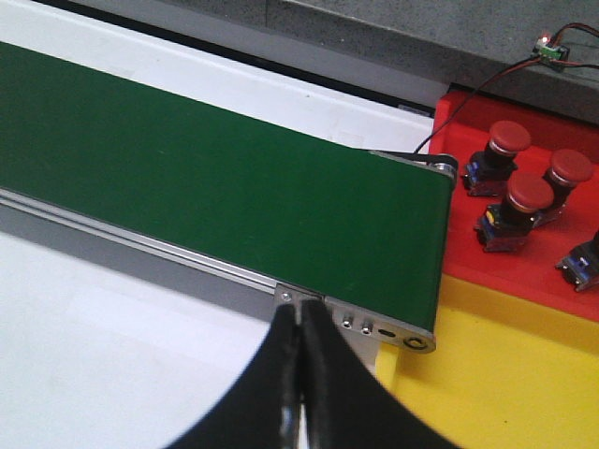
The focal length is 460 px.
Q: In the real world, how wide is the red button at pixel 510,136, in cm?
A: Approximately 3.6 cm.
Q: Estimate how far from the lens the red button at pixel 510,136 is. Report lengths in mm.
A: 426 mm.
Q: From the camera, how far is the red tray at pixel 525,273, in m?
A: Its depth is about 0.426 m.
